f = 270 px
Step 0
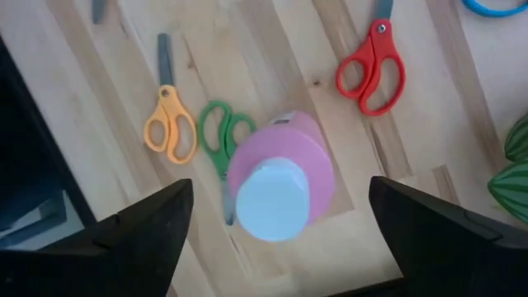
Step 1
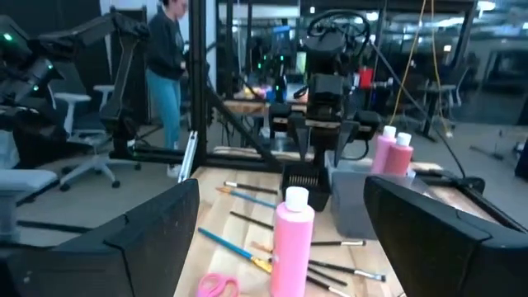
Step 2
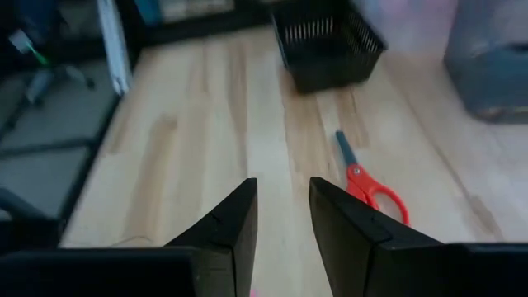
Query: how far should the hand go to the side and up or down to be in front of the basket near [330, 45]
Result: Right by 8.9 cm / up by 5.9 cm
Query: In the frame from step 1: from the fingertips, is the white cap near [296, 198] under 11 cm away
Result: No
